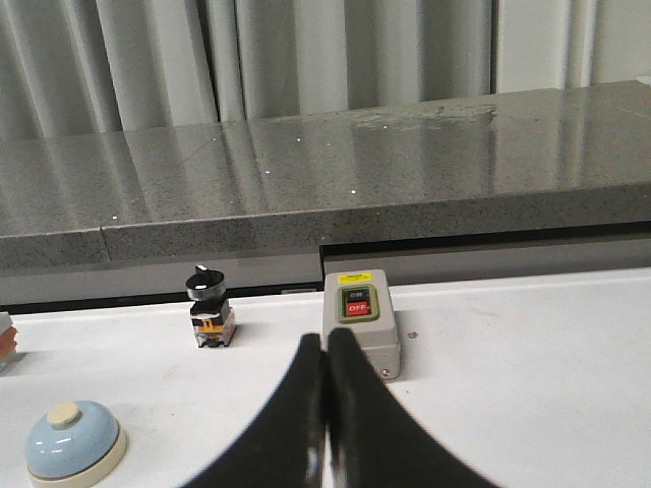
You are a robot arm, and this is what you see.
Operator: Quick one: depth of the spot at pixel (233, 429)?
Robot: Looks like 376 millimetres.
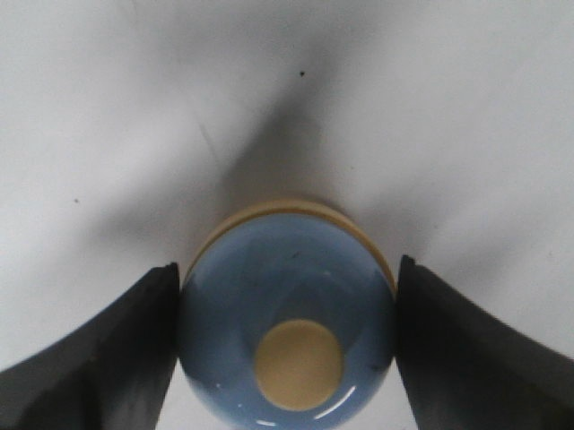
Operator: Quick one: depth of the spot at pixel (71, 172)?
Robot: Looks like 136 millimetres.
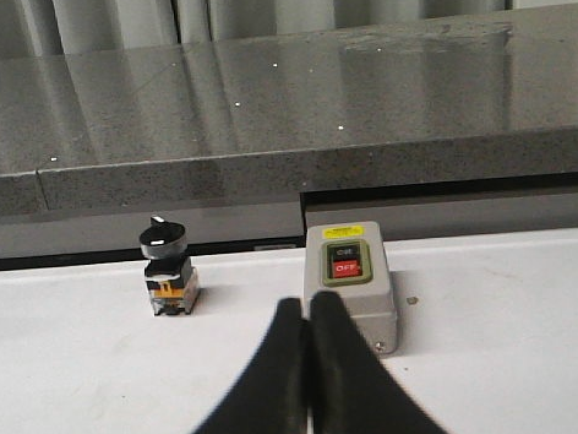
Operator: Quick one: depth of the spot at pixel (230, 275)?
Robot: Looks like 529 millimetres.
